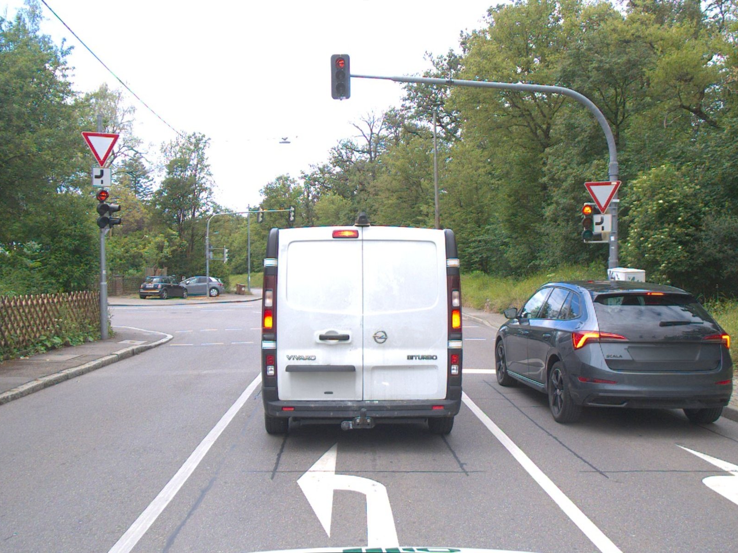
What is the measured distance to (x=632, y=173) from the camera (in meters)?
24.5

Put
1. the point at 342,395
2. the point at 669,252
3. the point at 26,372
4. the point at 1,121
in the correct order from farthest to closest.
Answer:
the point at 669,252, the point at 1,121, the point at 26,372, the point at 342,395

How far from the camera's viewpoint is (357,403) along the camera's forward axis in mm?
6482

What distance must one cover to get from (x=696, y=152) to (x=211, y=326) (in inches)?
589

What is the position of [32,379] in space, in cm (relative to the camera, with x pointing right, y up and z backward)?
(-475, -139, -1049)

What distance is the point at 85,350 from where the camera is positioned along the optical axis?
14619mm

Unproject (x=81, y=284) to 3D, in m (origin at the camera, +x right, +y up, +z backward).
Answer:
(-6.68, -0.16, -17.26)

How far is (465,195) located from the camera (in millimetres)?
44545

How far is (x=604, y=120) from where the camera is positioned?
26617 mm

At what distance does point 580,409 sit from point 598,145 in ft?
65.9

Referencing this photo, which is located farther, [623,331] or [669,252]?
[669,252]

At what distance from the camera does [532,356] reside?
9.04m

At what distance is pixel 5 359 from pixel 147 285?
35.2 metres

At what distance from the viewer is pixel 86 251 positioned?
690 inches

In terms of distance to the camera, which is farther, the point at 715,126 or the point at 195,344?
the point at 715,126

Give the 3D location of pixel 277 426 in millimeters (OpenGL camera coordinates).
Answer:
(-856, -1348, -7005)

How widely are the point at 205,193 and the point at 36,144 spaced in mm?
52554

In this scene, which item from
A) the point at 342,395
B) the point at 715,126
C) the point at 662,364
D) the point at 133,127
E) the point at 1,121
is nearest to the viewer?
the point at 342,395

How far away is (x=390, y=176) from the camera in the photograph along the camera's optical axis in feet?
241

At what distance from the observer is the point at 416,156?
67.2 meters

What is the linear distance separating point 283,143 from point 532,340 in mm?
25870

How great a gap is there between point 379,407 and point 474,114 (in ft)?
96.5

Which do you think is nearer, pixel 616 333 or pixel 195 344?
pixel 616 333
